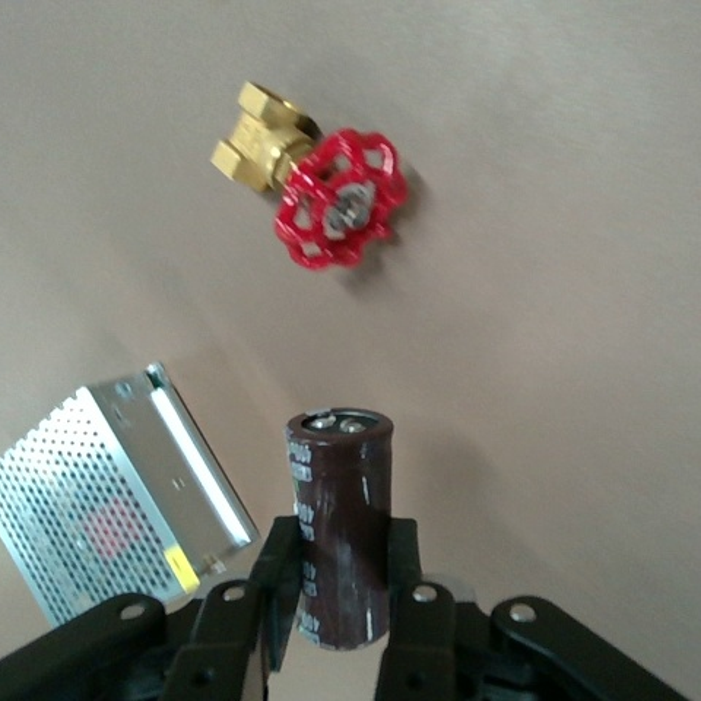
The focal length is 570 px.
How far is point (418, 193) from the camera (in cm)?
21.2
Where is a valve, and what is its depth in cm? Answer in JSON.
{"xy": [323, 190], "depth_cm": 17.7}
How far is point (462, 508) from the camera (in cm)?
23.0
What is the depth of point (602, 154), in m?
0.187
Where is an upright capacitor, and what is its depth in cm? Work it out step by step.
Position in the image: (339, 526)
Edges: (334, 648), (339, 409)
Apparent span = sqrt((339 - 334)^2 + (648 - 409)^2) = 239 px
Real span: about 6.6 cm
Distance = focal length * real span / apparent span = 570 * 6.6 / 239 = 15.7 cm
